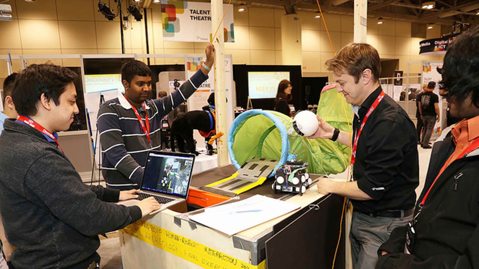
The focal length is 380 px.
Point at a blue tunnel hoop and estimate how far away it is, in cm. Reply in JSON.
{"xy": [277, 125], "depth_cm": 185.5}
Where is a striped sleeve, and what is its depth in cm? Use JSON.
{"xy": [116, 145], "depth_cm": 210.8}
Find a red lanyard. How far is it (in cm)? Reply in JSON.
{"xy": [362, 124], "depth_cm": 170.0}
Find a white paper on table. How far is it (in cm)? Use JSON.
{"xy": [244, 213], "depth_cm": 153.9}
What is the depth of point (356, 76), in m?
1.705
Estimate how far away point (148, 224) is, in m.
1.761
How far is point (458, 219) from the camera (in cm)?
108.5
